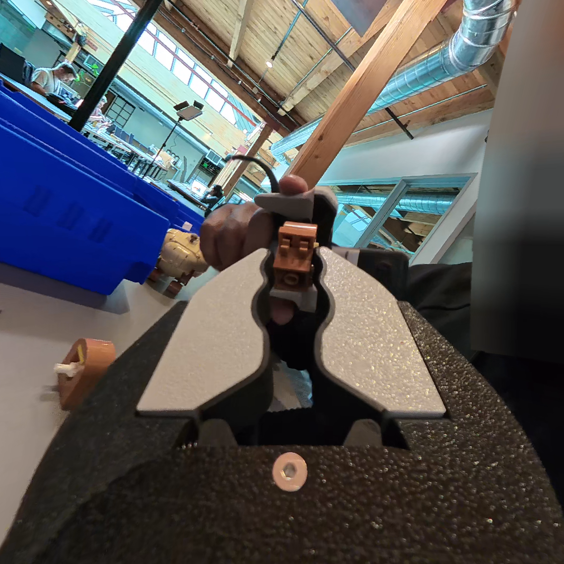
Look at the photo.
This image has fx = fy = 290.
depth from camera for the tan brick model near (181, 255)
Use a full sentence.

The depth of the tan brick model near (181, 255) is 39.1 cm.

Estimate the distance that separates the white pin near (66, 369) and the spot at (426, 8). Use a full sentence.

The straight-line distance between the white pin near (66, 369) and the spot at (426, 8) is 243.1 cm.

Estimate how far the small brown brick assembly near (294, 255) lies from the tan brick model near (181, 255) in the physical scene. Use a full sentence.

The real-world distance between the tan brick model near (181, 255) and the small brown brick assembly near (294, 255) is approximately 29.8 cm.

Distance of the white pin near (66, 369) from the lens? Use a full sentence.

The estimated depth of the white pin near (66, 369) from the camera is 17.8 cm.

Would you say the small brown brick assembly near (294, 255) lies more than 20 cm from where the camera is?

No.

